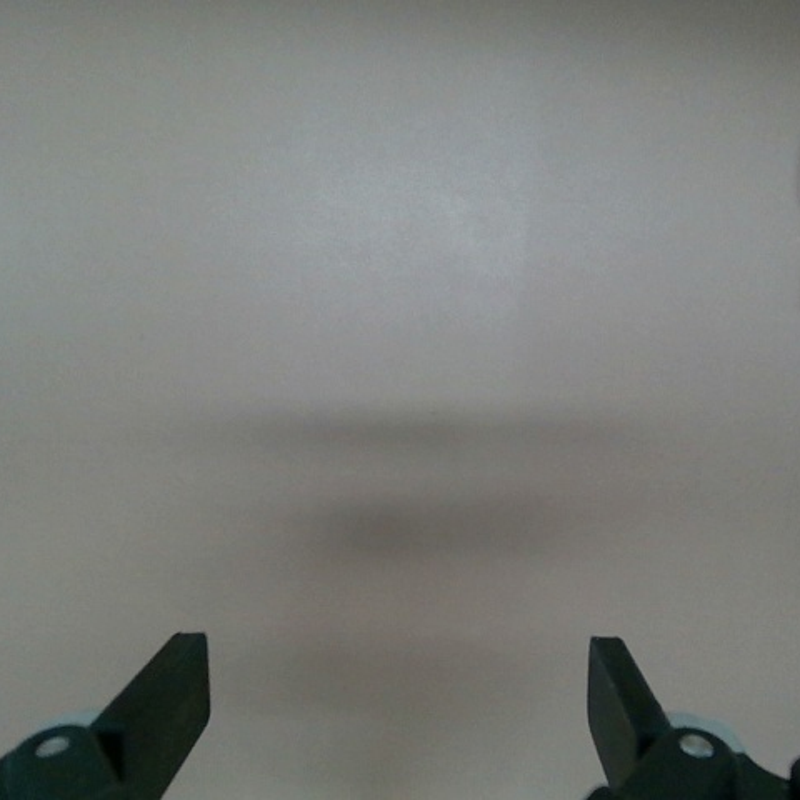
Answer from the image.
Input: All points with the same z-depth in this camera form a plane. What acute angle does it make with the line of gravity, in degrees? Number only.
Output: 80
